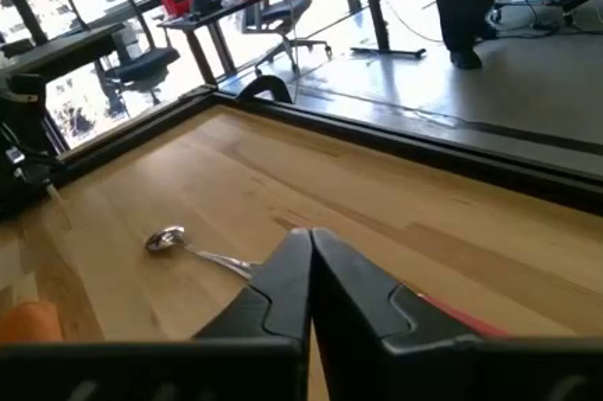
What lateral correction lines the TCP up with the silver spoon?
Something like 11.5 cm left.
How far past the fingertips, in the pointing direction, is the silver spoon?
31.6 cm ahead.
